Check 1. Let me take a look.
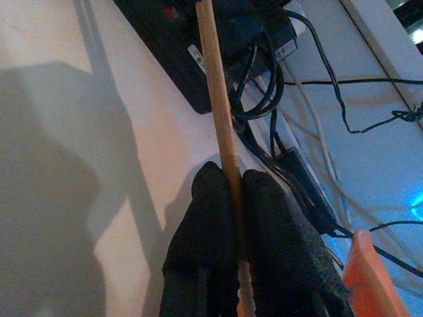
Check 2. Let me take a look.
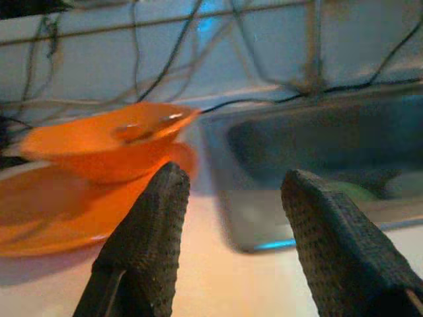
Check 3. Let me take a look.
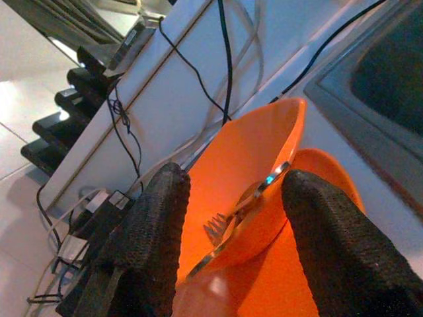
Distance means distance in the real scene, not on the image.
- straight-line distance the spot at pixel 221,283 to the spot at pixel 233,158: 13cm
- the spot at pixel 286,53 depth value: 45cm
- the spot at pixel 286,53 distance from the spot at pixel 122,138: 36cm
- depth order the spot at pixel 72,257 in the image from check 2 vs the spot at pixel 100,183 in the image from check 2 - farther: the spot at pixel 100,183 in the image from check 2
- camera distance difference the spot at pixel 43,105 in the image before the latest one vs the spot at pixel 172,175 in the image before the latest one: 48cm
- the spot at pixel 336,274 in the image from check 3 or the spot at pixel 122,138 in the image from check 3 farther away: the spot at pixel 122,138 in the image from check 3
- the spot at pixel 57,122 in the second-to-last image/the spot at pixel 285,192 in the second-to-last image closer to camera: the spot at pixel 285,192 in the second-to-last image
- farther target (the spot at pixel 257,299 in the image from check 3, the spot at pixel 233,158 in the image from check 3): the spot at pixel 233,158 in the image from check 3
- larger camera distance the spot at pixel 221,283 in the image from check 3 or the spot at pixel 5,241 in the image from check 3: the spot at pixel 5,241 in the image from check 3
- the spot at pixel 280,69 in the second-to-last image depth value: 60cm
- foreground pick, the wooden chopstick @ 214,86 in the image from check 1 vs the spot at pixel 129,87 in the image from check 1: the wooden chopstick @ 214,86 in the image from check 1
